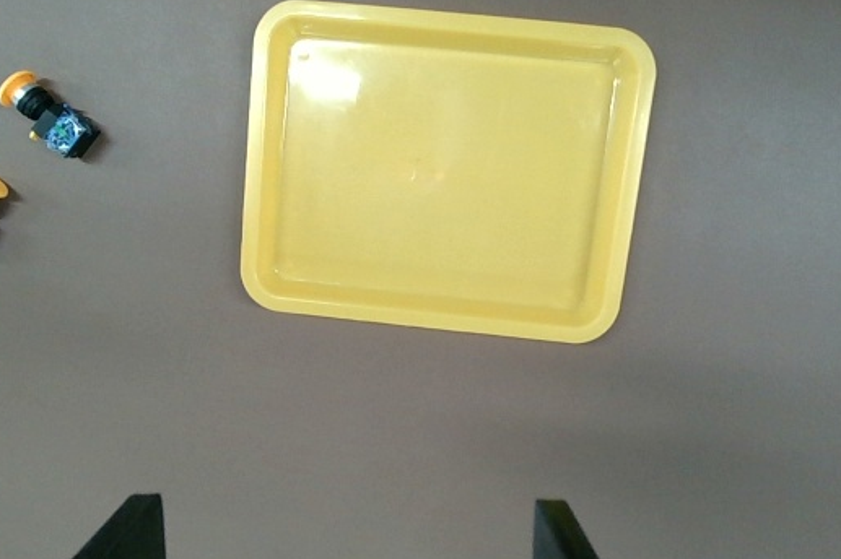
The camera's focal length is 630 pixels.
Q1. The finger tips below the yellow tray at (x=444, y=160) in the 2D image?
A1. yes

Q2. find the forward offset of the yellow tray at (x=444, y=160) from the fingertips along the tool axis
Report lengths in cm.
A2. 41.3

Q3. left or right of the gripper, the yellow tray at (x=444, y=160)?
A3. right

